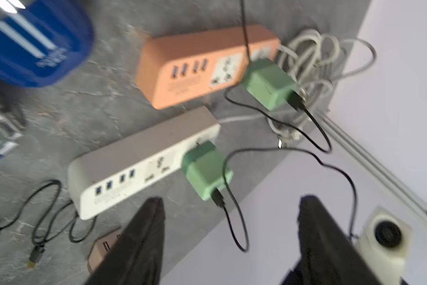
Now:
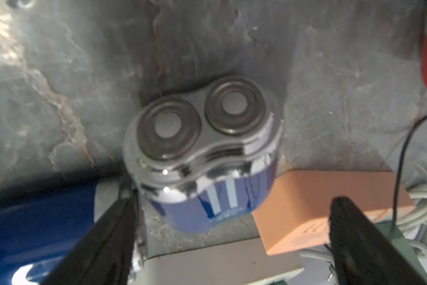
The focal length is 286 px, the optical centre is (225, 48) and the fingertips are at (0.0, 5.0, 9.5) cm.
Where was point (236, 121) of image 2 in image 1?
out of view
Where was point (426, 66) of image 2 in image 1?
out of view
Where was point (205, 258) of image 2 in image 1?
[125, 143]
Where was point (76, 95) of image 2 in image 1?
out of view
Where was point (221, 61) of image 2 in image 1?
out of view
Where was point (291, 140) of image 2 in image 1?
[125, 7]
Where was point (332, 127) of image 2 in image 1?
out of view
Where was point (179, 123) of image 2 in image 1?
out of view
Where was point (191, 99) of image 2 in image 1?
out of view
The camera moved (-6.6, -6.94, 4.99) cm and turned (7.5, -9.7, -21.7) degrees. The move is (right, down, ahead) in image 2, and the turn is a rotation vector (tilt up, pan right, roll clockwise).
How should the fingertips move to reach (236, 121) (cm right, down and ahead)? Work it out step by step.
Match in image 1: out of view, so can't triangulate
Depth ≈ 9.4 cm
Right of the camera ≈ 0.4 cm
Down from the camera ≈ 2.2 cm
Offset = (right, down, depth) - fingertips = (0.4, 2.2, 9.4) - (0.0, 5.0, 9.5) = (0.4, -2.8, -0.1) cm
Would closing now pinch that exact spot? no
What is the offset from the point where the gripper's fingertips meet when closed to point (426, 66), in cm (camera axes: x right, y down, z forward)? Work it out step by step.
Match in image 1: out of view, so can't triangulate
Depth ≈ 13.7 cm
Right of the camera = (x - centre x) * depth / focal length = (426 - 225) * 13.7 / 286 = 9.6 cm
Down from the camera = (y - centre y) * depth / focal length = (66 - 48) * 13.7 / 286 = 0.9 cm
Offset = (right, down, depth) - fingertips = (9.6, 0.9, 13.7) - (0.0, 5.0, 9.5) = (9.6, -4.1, 4.2) cm
Would closing now pinch that exact spot? no
